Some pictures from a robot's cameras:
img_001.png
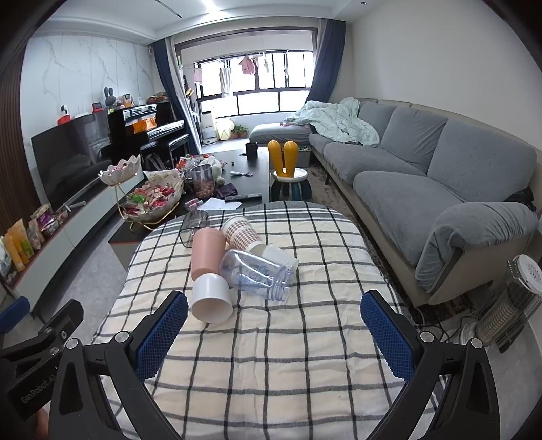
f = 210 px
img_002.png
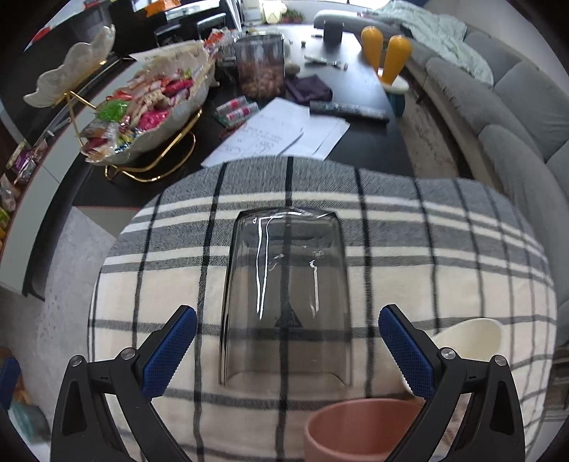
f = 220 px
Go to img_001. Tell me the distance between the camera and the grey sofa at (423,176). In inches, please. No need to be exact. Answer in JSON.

{"answer_in": 42}

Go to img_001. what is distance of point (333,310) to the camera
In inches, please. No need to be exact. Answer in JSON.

{"answer_in": 13}

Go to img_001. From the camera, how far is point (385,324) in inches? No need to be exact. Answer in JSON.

{"answer_in": 3}

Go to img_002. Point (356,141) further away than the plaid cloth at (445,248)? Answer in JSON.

{"answer": true}

